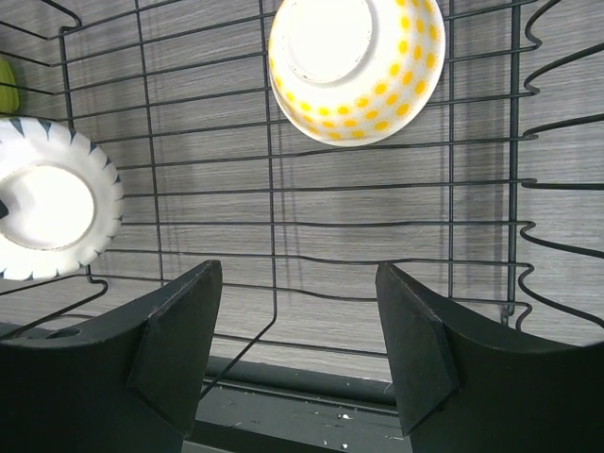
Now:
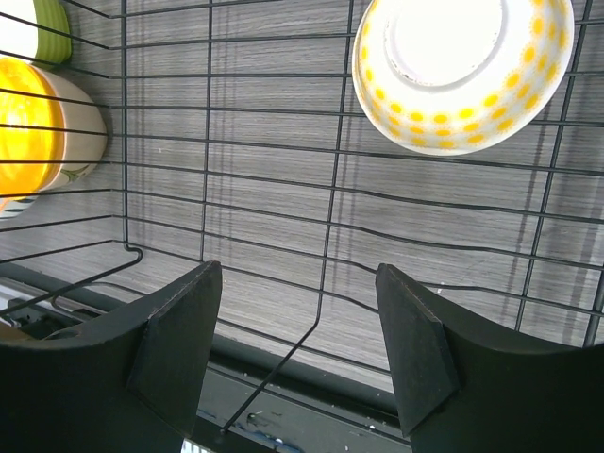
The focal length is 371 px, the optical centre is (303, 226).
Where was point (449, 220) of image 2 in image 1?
[379, 204]
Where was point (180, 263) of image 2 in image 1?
[145, 288]
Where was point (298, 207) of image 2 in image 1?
[246, 214]
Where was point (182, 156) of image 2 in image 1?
[134, 184]
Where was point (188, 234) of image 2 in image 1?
[148, 258]
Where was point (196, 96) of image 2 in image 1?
[141, 127]
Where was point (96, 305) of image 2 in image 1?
hidden
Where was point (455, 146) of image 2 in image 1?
[366, 135]
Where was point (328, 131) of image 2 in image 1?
[262, 141]
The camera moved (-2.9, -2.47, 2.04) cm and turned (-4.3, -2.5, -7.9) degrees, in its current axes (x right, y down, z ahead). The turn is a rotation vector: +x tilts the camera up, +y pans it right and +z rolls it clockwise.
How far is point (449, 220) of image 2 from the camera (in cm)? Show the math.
Same point in image 1: (379, 204)
Lens distortion: small
Without the rotation = (379, 204) rotated by (4.3, 2.5, 7.9) degrees = (401, 188)
Shift in x = 401 − 449 = -48 px
Pixels from centre = 401 − 303 = 98 px
Depth = (focal length × move right − pixels from centre × move ahead) ÷ shift = (371 × (-2.9) − 98 × 2.04) ÷ (-48) = (-1075.9 − 199.92) ÷ (-48) = -1275.82 ÷ (-48) = 26.6 cm
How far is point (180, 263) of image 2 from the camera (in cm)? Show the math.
Same point in image 1: (145, 288)
Lens distortion: small
Without the rotation = (145, 288) rotated by (4.3, 2.5, 7.9) degrees = (160, 238)
Shift in y = 238 − 263 = -25 px
Pixels from centre = 238 − 226 = 12 px
Depth = (focal length × move down − pixels from centre × move ahead) ÷ shift = (371 × (-2.47) − 12 × 2.04) ÷ (-25) = (-916.37 − 24.48) ÷ (-25) = -940.85 ÷ (-25) = 37.6 cm
